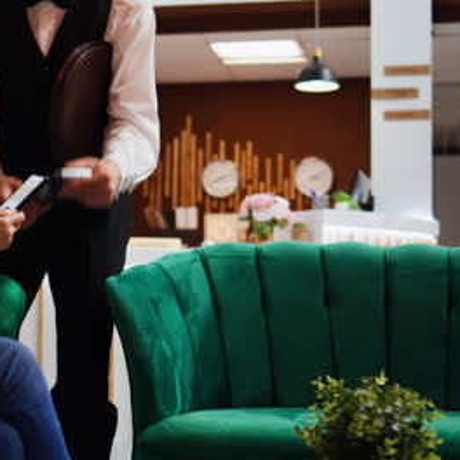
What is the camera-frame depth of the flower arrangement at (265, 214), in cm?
458.2
